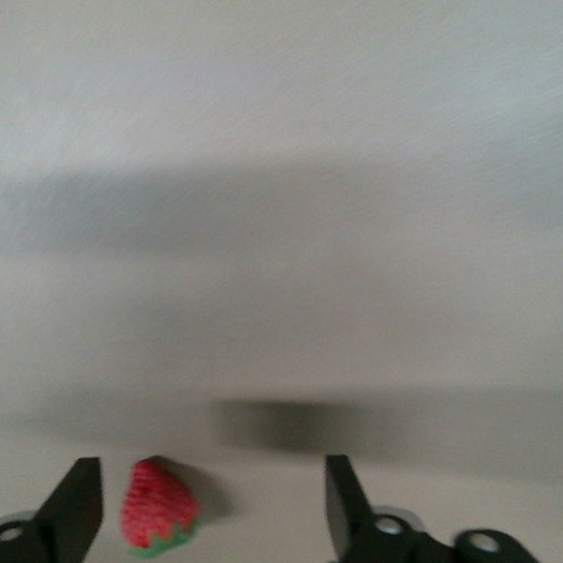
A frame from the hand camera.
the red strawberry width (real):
3 cm
